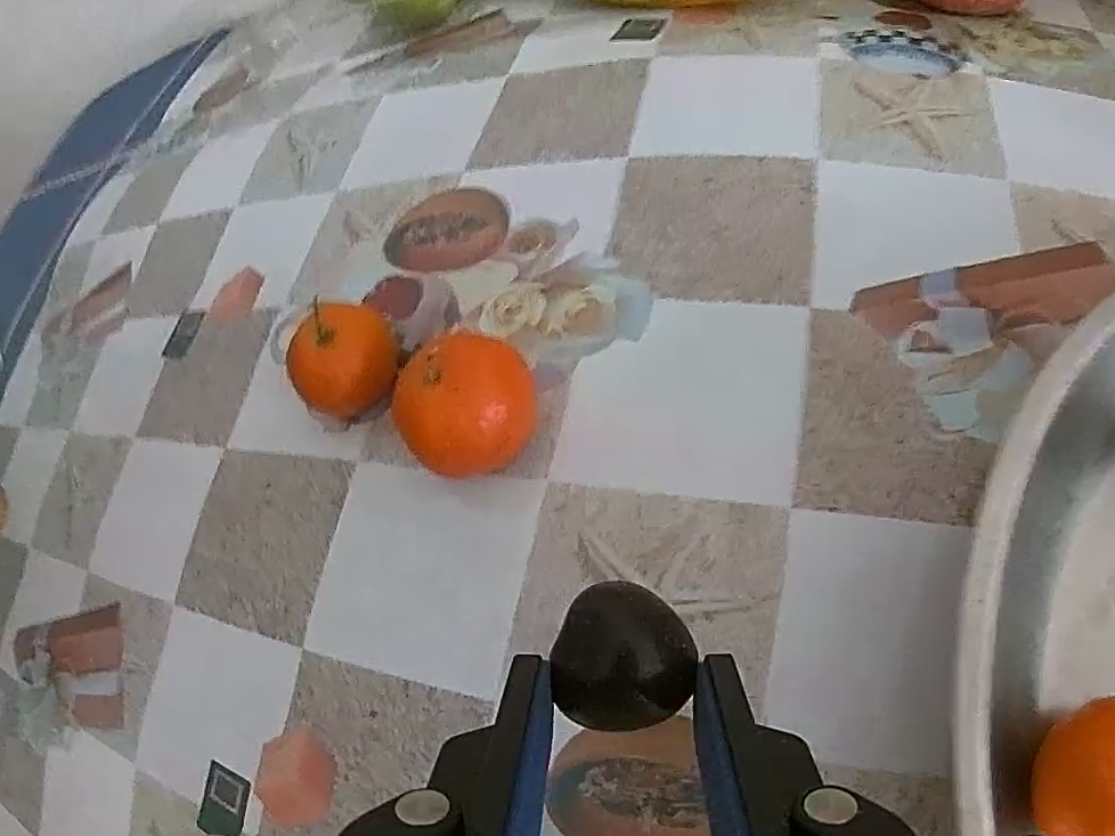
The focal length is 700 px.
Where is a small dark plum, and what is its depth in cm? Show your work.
Pixel: (620, 662)
Edges: (623, 582), (623, 730)
Size in pixels = 730 - 582 = 148 px
True size ~ 2.7 cm
Distance from the camera = focal length * true size / size in pixels = 700 * 2.7 / 148 = 12.8 cm
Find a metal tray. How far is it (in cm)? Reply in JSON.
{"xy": [1096, 590], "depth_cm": 14.5}
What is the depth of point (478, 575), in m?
0.190
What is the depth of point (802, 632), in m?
0.164
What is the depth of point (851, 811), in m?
0.074
